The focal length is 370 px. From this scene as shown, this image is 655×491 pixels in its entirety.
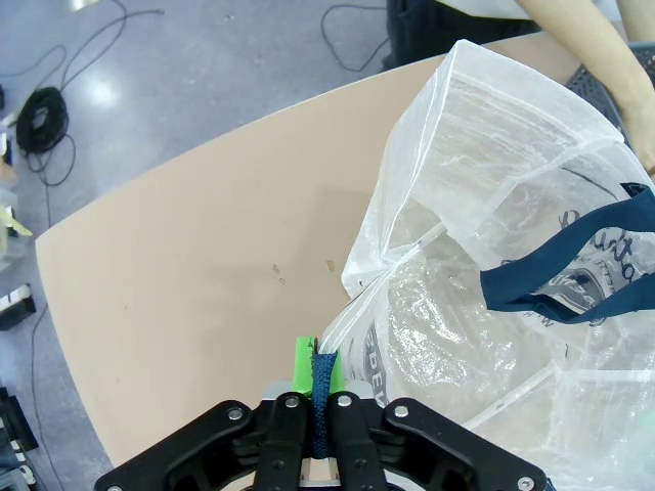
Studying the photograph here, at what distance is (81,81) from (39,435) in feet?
5.880

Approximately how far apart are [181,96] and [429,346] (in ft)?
4.684

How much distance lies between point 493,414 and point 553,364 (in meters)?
0.082

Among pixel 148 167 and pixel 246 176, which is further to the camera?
pixel 148 167

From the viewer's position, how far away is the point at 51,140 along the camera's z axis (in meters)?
1.392

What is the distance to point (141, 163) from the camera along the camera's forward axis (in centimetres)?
135.3

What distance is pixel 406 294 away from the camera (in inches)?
13.53

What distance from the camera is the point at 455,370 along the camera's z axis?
0.337 metres

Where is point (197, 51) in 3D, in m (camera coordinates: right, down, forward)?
(-0.525, -0.866, 1.379)

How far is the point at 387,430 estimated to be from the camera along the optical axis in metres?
0.095

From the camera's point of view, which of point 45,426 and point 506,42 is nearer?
point 506,42

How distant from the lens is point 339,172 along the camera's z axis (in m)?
0.401

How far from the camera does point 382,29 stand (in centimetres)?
134.6

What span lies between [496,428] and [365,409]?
1.017 feet

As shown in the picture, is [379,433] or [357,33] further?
[357,33]

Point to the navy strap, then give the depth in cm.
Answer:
[324, 400], 11.2 cm

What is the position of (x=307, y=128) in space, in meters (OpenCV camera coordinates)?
(-0.013, -0.142, 0.406)

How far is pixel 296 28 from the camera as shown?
1.363m
